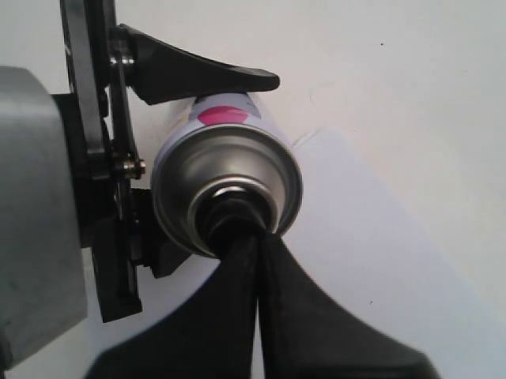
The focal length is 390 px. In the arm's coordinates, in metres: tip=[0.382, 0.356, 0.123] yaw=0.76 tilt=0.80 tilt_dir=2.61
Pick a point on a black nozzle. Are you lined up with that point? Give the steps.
Black nozzle: pixel (224, 212)
Spot straight below the gripper: (310, 313)
Gap right in the image ≈ -0.013 m
Gap up in the image ≈ 0.024 m
Image right, in the arm's axes = (cos(yaw), sin(yaw)) = (cos(0.76), sin(0.76)) = (0.725, 0.689)
Image up, in the arm's axes = (-sin(yaw), cos(yaw)) = (-0.689, 0.725)
Move = gap right · image right + gap up · image up = -0.013 · (0.725, 0.689) + 0.024 · (-0.689, 0.725) = (-0.026, 0.008) m
Target = tip + move = (0.382, 0.356) + (-0.026, 0.008) = (0.356, 0.364) m
Length of the move = √((-0.026)² + 0.008²) = 0.027 m
Lined up (within 0.02 m)? 0.027 ≥ 0.02, so no
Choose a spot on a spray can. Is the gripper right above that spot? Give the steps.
Spray can: pixel (229, 173)
Spot straight below the gripper: (310, 313)
Gap right in the image ≈ -0.012 m
Gap up in the image ≈ 0.041 m
Image right, in the arm's axes = (cos(yaw), sin(yaw)) = (cos(0.76), sin(0.76)) = (0.725, 0.689)
Image up, in the arm's axes = (-sin(yaw), cos(yaw)) = (-0.689, 0.725)
Move = gap right · image right + gap up · image up = -0.012 · (0.725, 0.689) + 0.041 · (-0.689, 0.725) = (-0.037, 0.021) m
Target = tip + move = (0.382, 0.356) + (-0.037, 0.021) = (0.345, 0.377) m
Length of the move = √((-0.037)² + 0.021²) = 0.043 m
Lined up (within 0.02 m)? 0.043 ≥ 0.02, so no
